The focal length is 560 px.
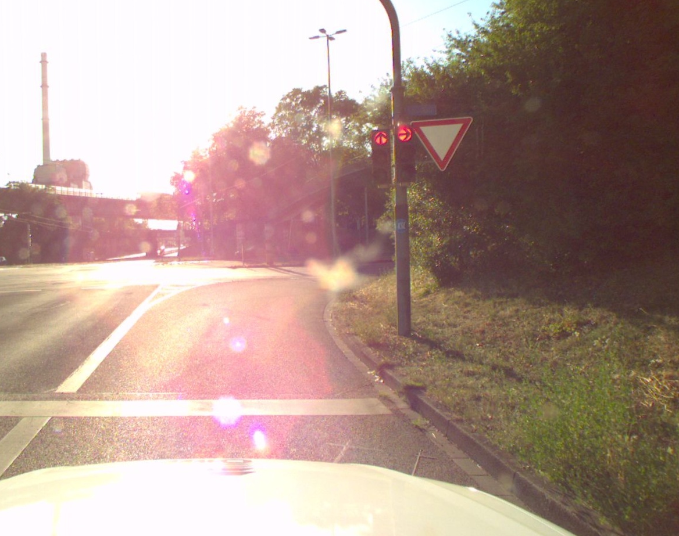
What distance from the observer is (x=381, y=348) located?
7.71 metres

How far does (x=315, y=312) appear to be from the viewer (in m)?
12.9

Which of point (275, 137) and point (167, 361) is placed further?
point (275, 137)

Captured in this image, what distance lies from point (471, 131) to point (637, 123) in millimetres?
2279

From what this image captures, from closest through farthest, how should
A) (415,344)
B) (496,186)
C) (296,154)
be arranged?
(415,344), (496,186), (296,154)

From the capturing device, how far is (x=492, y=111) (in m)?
9.87

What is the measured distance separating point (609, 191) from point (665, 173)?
26.3 inches

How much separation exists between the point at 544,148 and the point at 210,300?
27.9ft

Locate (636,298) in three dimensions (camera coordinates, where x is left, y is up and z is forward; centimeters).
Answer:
(-341, -34, 796)

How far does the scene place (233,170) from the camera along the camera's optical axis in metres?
76.1

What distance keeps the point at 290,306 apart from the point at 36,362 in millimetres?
7513

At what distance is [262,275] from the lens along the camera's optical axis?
83.4ft

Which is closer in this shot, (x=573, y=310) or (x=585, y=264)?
(x=573, y=310)

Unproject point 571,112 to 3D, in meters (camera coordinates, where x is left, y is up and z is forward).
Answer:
(-3.40, 2.40, 9.82)

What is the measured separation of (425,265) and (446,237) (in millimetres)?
1693

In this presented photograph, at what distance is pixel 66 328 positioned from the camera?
9754mm

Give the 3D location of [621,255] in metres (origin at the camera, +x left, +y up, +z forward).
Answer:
(-3.83, 0.20, 9.34)

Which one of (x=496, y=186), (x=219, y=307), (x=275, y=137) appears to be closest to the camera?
(x=496, y=186)

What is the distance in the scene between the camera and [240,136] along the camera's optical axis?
77453mm

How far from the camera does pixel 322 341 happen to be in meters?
9.03

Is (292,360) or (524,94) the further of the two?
(524,94)

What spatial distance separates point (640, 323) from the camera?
23.9 ft

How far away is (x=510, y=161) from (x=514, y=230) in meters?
1.21
